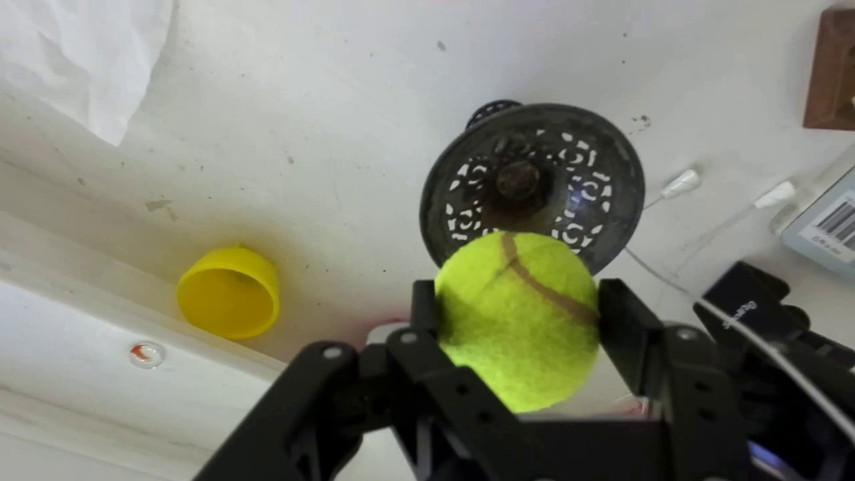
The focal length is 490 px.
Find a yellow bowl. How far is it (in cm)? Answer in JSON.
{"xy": [230, 294], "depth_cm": 31.6}
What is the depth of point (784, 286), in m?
0.340
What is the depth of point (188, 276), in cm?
28.2
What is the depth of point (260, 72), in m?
0.252
